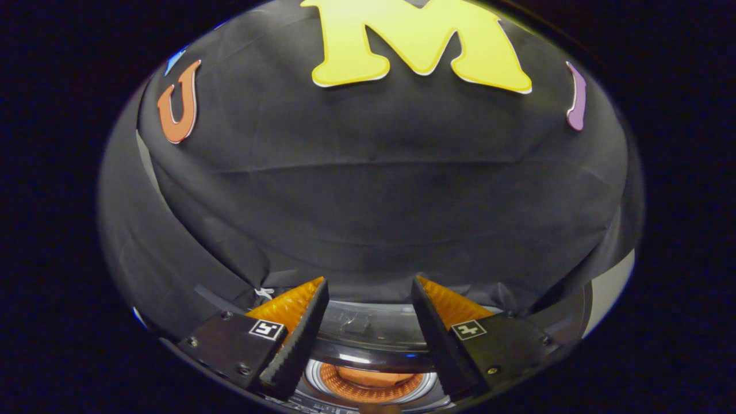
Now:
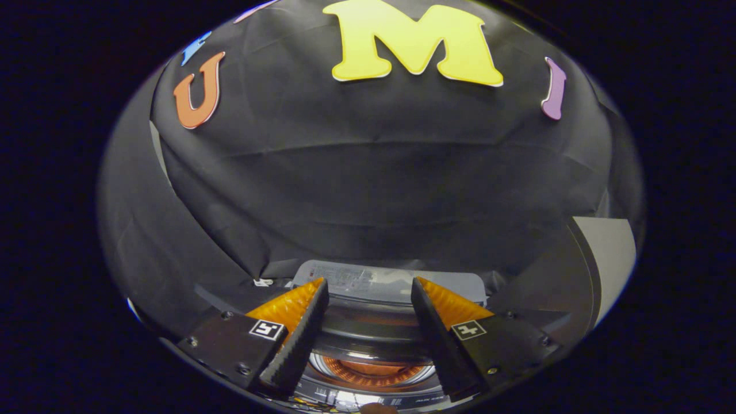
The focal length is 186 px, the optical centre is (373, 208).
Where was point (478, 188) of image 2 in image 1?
[490, 209]
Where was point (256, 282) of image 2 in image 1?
[258, 291]
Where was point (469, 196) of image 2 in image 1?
[479, 217]
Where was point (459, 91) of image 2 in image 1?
[478, 98]
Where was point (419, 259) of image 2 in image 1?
[422, 272]
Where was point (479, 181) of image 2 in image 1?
[491, 201]
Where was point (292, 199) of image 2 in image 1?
[285, 218]
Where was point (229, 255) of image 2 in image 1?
[229, 266]
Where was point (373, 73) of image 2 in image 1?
[365, 74]
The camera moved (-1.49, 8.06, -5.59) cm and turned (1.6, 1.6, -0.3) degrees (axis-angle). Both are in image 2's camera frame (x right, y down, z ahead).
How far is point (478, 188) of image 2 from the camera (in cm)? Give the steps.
Same point in image 1: (490, 209)
Lens distortion: too large to triangulate
Estimated depth ≈ 47.5 cm
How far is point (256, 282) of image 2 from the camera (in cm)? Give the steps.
Same point in image 1: (258, 291)
Lens distortion: too large to triangulate
Estimated depth ≈ 90.0 cm
